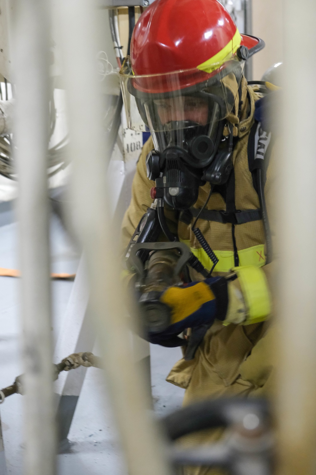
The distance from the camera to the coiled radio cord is 128.2 centimeters.
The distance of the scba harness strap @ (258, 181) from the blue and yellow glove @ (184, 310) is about 27.9 centimeters.
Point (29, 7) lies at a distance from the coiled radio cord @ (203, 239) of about 68.7 centimeters.
